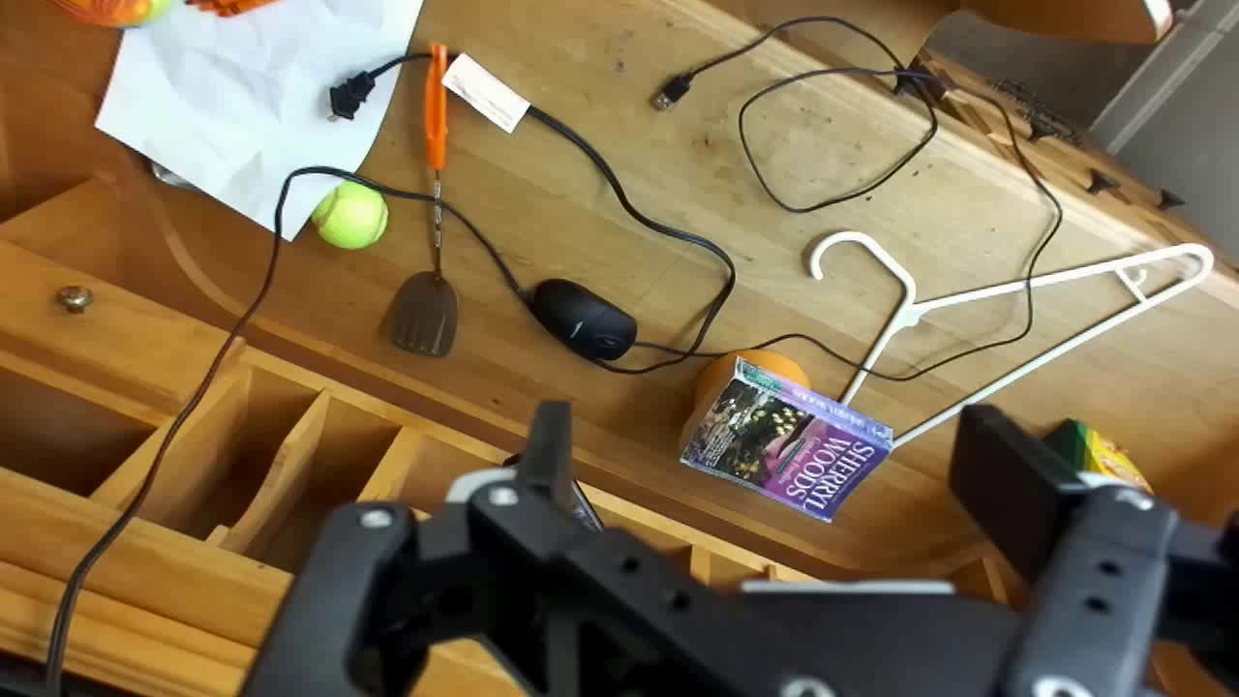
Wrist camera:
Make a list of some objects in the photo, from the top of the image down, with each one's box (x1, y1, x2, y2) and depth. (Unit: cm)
white paper sheet: [96, 0, 422, 239], 61.3 cm
orange handled spatula: [389, 44, 458, 357], 71.4 cm
black power cord: [329, 52, 430, 120], 58.9 cm
yellow green tennis ball: [311, 181, 388, 250], 61.6 cm
wooden drawer organizer: [0, 242, 810, 695], 53.3 cm
black computer mouse: [530, 279, 637, 360], 67.7 cm
orange round object: [694, 349, 811, 408], 69.7 cm
purple book: [680, 358, 892, 522], 65.9 cm

